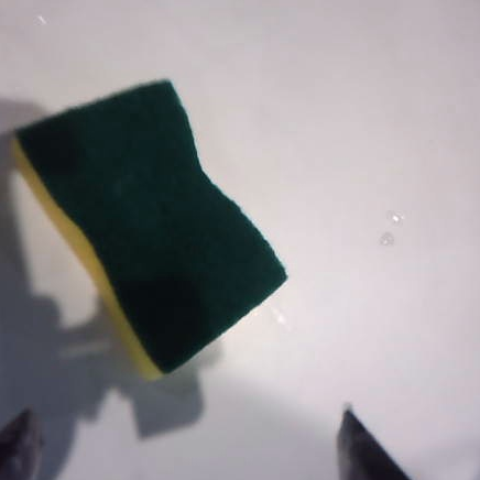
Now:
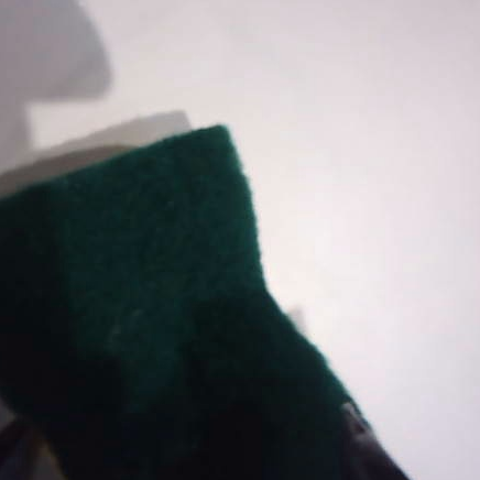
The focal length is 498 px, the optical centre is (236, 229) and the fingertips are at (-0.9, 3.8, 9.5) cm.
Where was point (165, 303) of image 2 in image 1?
[144, 171]
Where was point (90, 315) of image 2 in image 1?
[105, 174]
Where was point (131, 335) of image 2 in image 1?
[127, 186]
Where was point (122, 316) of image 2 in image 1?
[122, 176]
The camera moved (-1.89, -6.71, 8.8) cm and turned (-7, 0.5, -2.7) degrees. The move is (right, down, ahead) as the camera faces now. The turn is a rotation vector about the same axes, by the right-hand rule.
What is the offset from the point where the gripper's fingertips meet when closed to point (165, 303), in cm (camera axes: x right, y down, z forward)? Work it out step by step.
Match in image 1: (144, 171)
Lens distortion: small
Without the rotation = (144, 171) rotated by (7, -0.5, 2.7) degrees = (142, 103)
Parallax in y = 103 - 303 = -200 px
Pixels from centre = 103 - 229 = -126 px
Depth = (focal length * move down - pixels from centre * move ahead) / parallax = (498 * (-6.71) - (-126) * 8.8) / (-200) = (-3341.58 - (-1108.8)) / (-200) = -2232.78 / (-200) = 11.2 cm
Right of the camera = (x - centre x) * depth / focal length = (165 - 236) * 11.2 / 498 = -1.6 cm
Down from the camera = (y - centre y) * depth / focal length = (303 - 229) * 11.2 / 498 = 1.7 cm
Offset = (right, down, depth) - fingertips = (-1.6, 1.7, 11.2) - (-0.9, 3.8, 9.5) = (-0.7, -2.1, 1.7) cm
Would the fingertips close on that exact spot? no
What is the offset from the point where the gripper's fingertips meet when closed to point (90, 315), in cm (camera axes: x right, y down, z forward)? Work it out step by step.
Match in image 1: (105, 174)
Lens distortion: small
Without the rotation = (105, 174) rotated by (7, -0.5, 2.7) degrees = (102, 105)
Parallax in y = 105 - 315 = -210 px
Pixels from centre = 105 - 229 = -124 px
Depth = (focal length * move down - pixels from centre * move ahead) / parallax = (498 * (-6.71) - (-124) * 8.8) / (-210) = (-3341.58 - (-1091.2)) / (-210) = -2250.38 / (-210) = 10.7 cm
Right of the camera = (x - centre x) * depth / focal length = (90 - 236) * 10.7 / 498 = -3.1 cm
Down from the camera = (y - centre y) * depth / focal length = (315 - 229) * 10.7 / 498 = 1.8 cm
Offset = (right, down, depth) - fingertips = (-3.1, 1.8, 10.7) - (-0.9, 3.8, 9.5) = (-2.2, -2.0, 1.2) cm
Would the fingertips close on that exact spot? no
